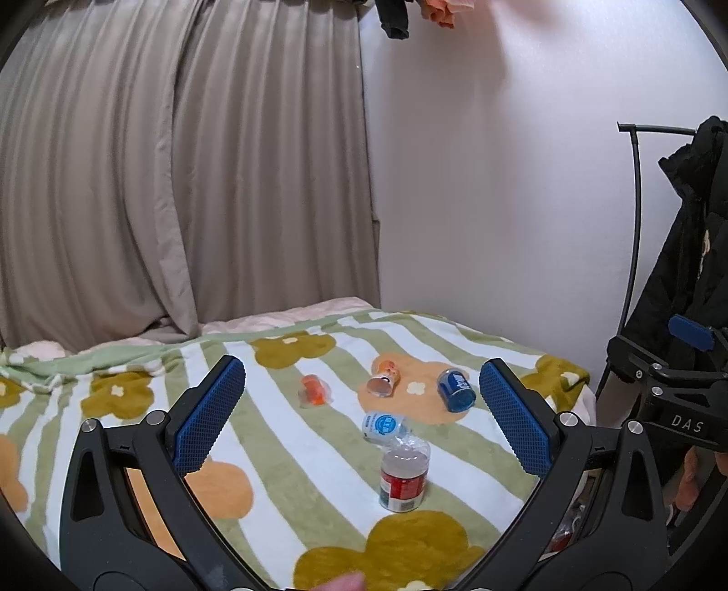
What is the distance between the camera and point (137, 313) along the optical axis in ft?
2.517

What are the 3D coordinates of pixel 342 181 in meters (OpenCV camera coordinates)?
(-0.101, -0.476, 1.297)

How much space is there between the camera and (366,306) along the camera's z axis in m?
1.251

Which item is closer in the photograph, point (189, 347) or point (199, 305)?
point (189, 347)

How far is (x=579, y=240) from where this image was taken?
0.637 m

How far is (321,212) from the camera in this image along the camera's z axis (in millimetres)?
1282

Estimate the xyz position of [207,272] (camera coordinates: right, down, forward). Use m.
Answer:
(-0.628, -0.028, 1.010)

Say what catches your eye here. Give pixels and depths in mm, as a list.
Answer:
- small orange-capped cup (314, 390): 587 mm
- striped floral blanket (319, 455): 405 mm
- blue label (382, 428): 427 mm
- dark blue cup (456, 390): 493 mm
- orange cup (385, 378): 580 mm
- red label (404, 478): 276 mm

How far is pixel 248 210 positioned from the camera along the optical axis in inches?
42.38

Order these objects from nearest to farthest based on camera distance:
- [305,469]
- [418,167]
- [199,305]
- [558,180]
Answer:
[305,469] < [558,180] < [199,305] < [418,167]

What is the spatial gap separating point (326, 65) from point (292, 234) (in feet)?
2.990

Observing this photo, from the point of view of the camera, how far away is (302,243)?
1237 mm

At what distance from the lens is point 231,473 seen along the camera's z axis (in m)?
0.343

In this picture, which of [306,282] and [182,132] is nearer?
[182,132]

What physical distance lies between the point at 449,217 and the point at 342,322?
1.841ft

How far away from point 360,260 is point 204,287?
750 millimetres

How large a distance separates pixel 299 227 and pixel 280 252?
0.134 m

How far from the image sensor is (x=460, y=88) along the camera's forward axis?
842 mm
